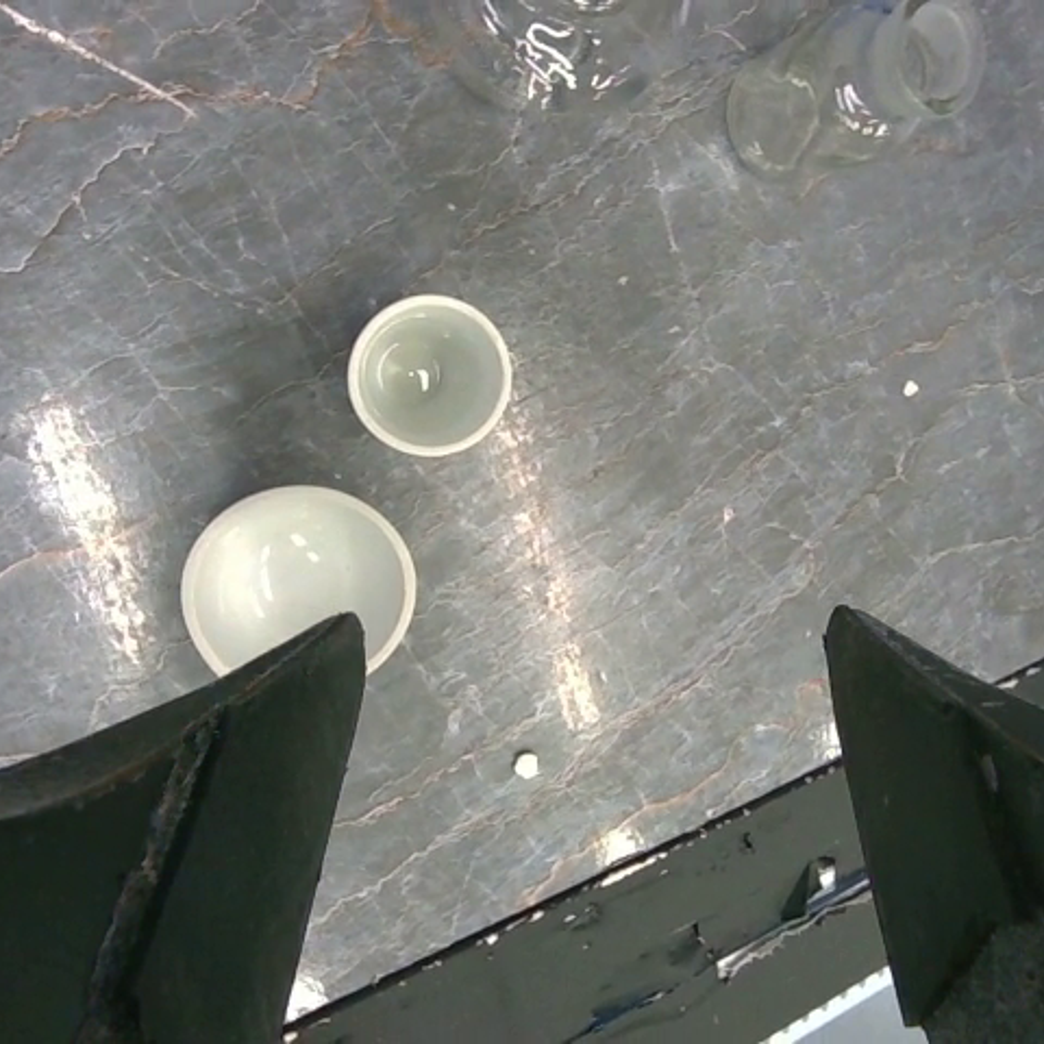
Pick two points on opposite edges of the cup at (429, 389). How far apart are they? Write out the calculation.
Physical span ~ 4.4 cm
Edges: (429, 296), (429, 455)
Apparent span = 455 - 296 = 159 px
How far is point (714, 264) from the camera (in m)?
0.308
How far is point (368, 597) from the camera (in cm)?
26.8
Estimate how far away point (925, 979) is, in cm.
10.5
